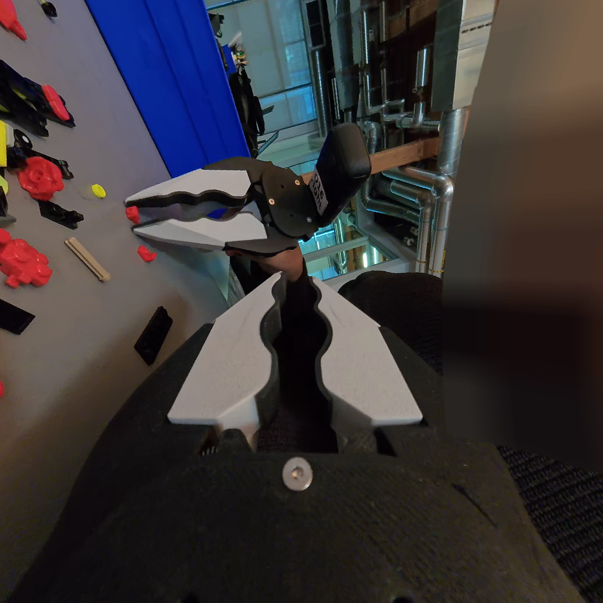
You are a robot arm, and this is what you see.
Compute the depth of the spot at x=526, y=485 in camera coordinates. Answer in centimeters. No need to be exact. Looks like 14 centimeters.
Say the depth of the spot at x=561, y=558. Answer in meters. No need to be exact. It's about 0.13 meters away.
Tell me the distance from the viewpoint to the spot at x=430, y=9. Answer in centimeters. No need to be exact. Roughly 265 centimeters from the viewpoint.
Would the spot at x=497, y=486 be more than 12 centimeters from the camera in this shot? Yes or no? no
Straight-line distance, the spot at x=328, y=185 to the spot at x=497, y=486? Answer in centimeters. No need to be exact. About 22 centimeters apart.
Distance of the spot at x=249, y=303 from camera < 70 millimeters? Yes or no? no
